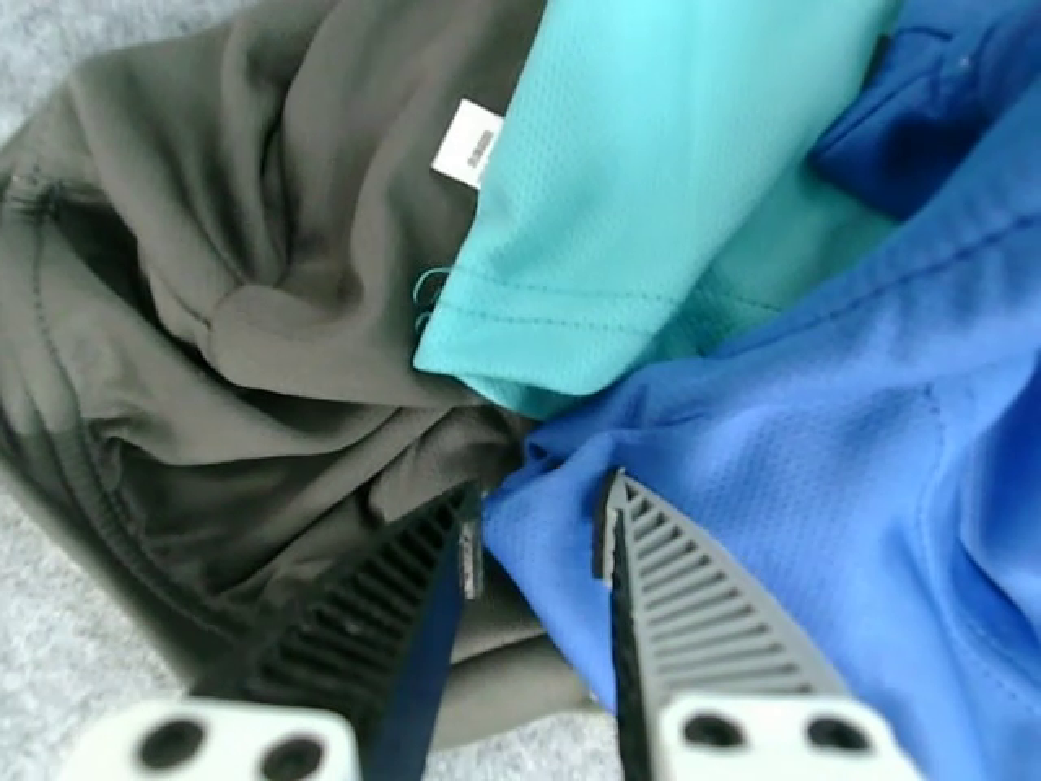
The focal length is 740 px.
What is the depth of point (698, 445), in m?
0.123
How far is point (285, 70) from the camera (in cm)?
13.8
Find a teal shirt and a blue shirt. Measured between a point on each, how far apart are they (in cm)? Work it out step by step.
Teal shirt: at (651, 178), depth: about 12.3 cm
Blue shirt: at (844, 490), depth: about 11.9 cm
Gap in the image plane: about 5.9 cm
Depth gap = 12.3 - 11.9 = 0.4 cm
Total distance = sqrt(gap in the image plane^2 + depth gap^2) = sqrt(5.9^2 + 0.4^2) = 5.9 cm
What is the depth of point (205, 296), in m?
0.131
